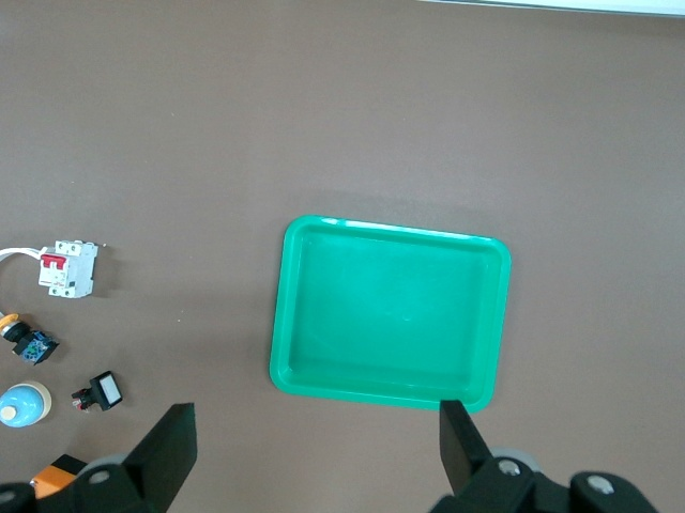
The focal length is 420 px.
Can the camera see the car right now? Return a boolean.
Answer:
False
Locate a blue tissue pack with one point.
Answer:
I don't see the blue tissue pack anywhere in the frame.
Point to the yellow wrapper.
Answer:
I can't tell, because I don't see any yellow wrapper.
